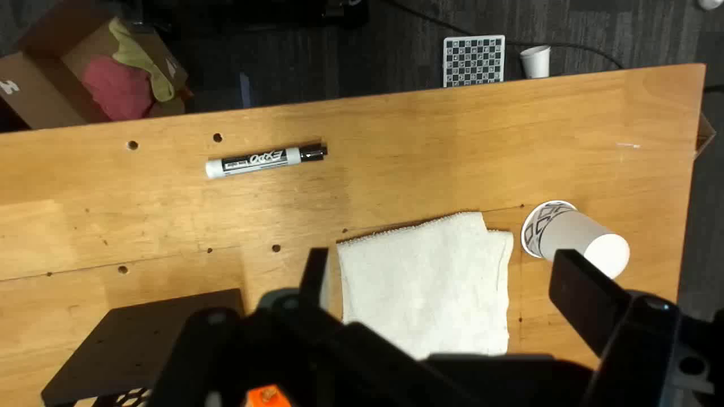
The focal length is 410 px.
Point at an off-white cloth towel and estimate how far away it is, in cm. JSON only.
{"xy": [426, 270], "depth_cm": 48.6}
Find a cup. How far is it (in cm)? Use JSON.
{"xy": [556, 229], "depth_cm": 45.7}
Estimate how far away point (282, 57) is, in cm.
126.5
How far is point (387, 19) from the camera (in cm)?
128.8
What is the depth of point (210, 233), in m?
0.440
